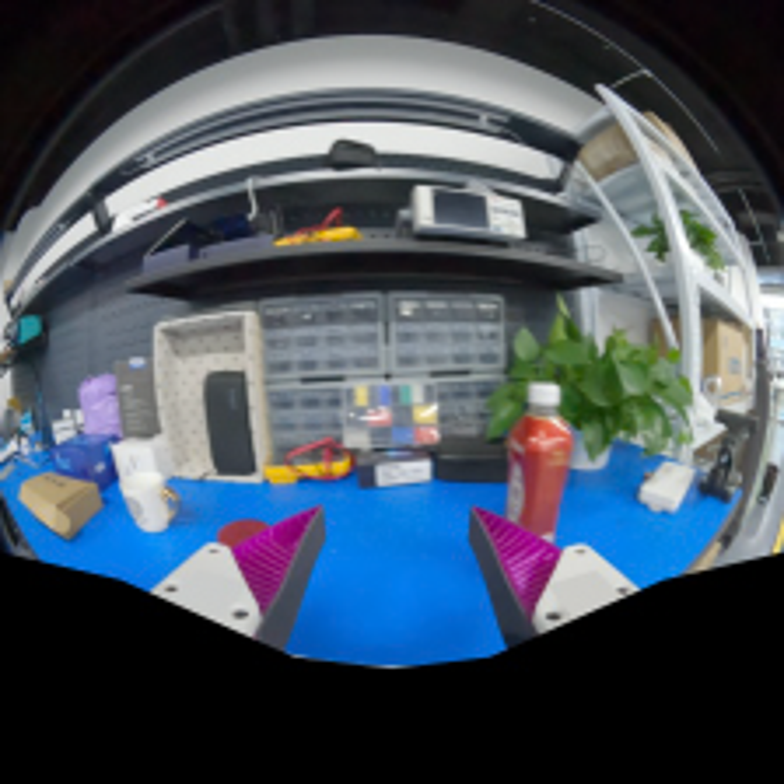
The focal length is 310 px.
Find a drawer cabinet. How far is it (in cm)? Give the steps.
Location: (379, 362)
Edges: (322, 295), (322, 379)
Apparent size = 379 - 295 = 84 px
Actual size ≈ 18.4 cm
Distance = focal length · actual size / apparent size = 310 · 18.4 / 84 = 67.9 cm
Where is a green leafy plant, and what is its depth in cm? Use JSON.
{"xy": [624, 379], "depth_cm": 33.6}
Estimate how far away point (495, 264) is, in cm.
60.0
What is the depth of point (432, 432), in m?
0.630
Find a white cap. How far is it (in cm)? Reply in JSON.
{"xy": [544, 397], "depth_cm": 26.6}
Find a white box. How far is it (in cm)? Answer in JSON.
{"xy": [404, 467], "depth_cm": 56.5}
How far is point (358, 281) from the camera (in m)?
0.790
